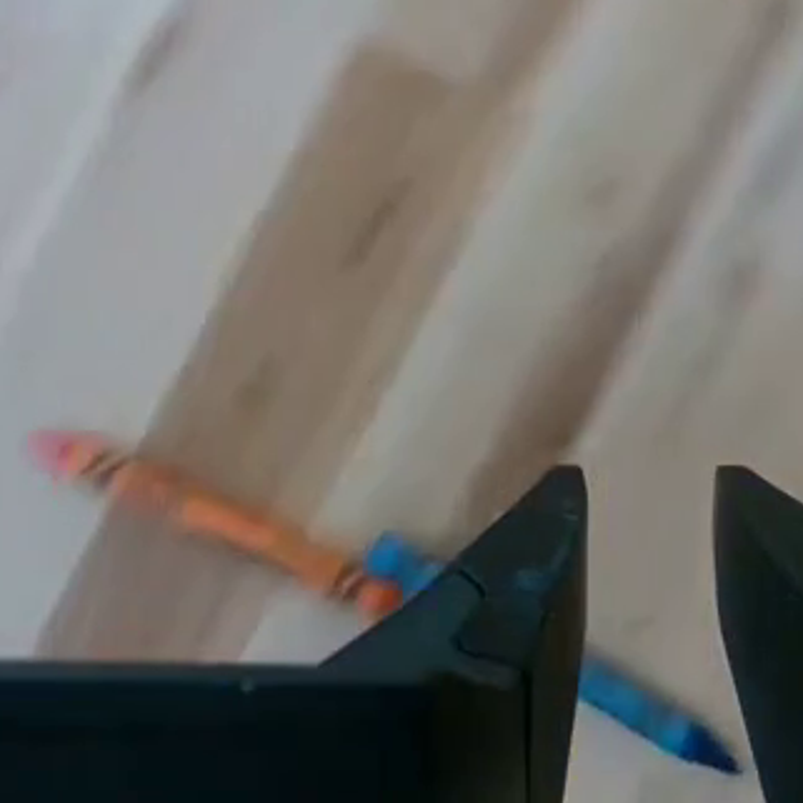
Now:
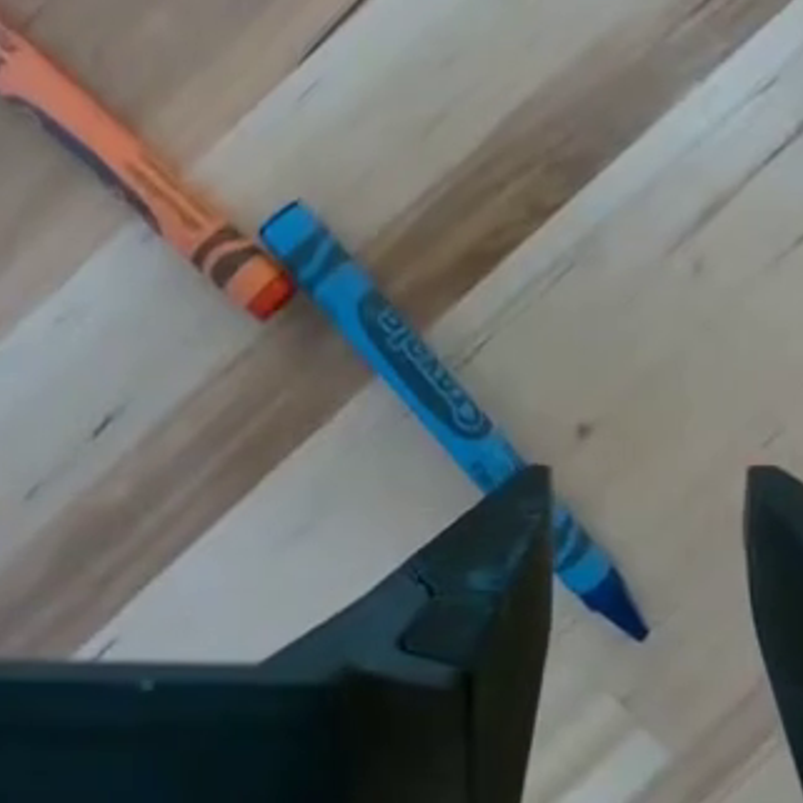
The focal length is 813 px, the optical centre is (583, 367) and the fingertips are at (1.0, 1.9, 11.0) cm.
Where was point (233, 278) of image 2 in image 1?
[357, 599]
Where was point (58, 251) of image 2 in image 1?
[241, 619]
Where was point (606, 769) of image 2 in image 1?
out of view
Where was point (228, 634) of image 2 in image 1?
out of view
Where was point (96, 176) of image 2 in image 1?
[252, 561]
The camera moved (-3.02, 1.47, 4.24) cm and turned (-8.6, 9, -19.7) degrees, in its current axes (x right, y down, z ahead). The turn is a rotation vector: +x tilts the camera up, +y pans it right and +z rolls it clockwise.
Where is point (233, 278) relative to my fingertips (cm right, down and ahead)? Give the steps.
Same point in image 1: (357, 599)
Lens distortion: small
With the camera's turn undone = (357, 599) rotated by (8.6, -9, 19.7) degrees = (173, 370)
Parallax in y = 370 - 278 = 92 px
Pixels from centre = 370 - 367 = 3 px
Depth = (focal length × move down - pixels from centre × move ahead) / parallax = (813 × 1.47 - 3 × 4.24) / 92 = (1195.11 - 12.72) / 92 = 1182.39 / 92 = 12.9 cm
Right of the camera = (x - centre x) × depth / focal length = (233 - 583) × 12.9 / 813 = -5.6 cm
Down from the camera = (y - centre y) × depth / focal length = (278 - 367) × 12.9 / 813 = -1.4 cm
Offset = (right, down, depth) - fingertips = (-5.6, -1.4, 12.9) - (1.0, 1.9, 11.0) = (-6.6, -3.3, 1.9) cm
Between the fingers? no
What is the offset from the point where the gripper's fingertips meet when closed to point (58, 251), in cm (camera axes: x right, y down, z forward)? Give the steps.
Same point in image 1: (241, 619)
Lens distortion: small
With the camera's turn undone = (241, 619) rotated by (8.6, -9, 19.7) degrees = (41, 350)
Parallax in y = 350 - 251 = 99 px
Pixels from centre = 350 - 367 = -17 px
Depth = (focal length × move down - pixels from centre × move ahead) / parallax = (813 × 1.47 - (-17) × 4.24) / 99 = (1195.11 - (-72.08)) / 99 = 1267.19 / 99 = 12.8 cm
Right of the camera = (x - centre x) × depth / focal length = (58 - 583) × 12.8 / 813 = -8.3 cm
Down from the camera = (y - centre y) × depth / focal length = (251 - 367) × 12.8 / 813 = -1.8 cm
Offset = (right, down, depth) - fingertips = (-8.3, -1.8, 12.8) - (1.0, 1.9, 11.0) = (-9.3, -3.7, 1.8) cm
Between the fingers? no
